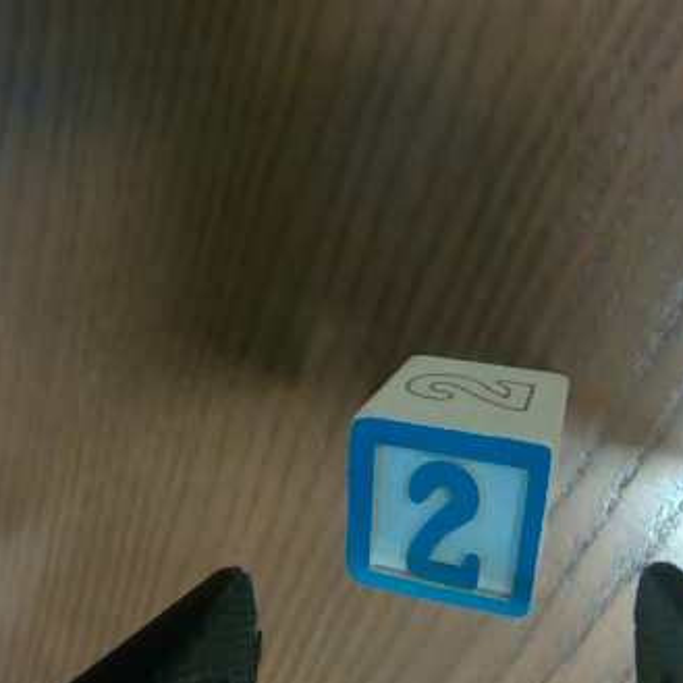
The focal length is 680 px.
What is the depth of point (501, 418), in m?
0.10
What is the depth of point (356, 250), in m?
0.12
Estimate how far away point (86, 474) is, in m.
0.15
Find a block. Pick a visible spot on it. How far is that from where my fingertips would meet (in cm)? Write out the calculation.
Where the fingertips would meet: pixel (436, 618), depth ≈ 9.5 cm
Block: pixel (455, 428), depth ≈ 9.1 cm
Ahead = object depth - fingertip depth = 9.1 - 9.5 = -0.4 cm
Right of the fingertips ≈ 0.3 cm
Down from the fingertips ≈ -2.7 cm
Straight-line distance = sqrt(ahead^2 + right^2 + down^2) = sqrt((-0.4)^2 + 0.3^2 + (-2.7)^2) = 2.7 cm
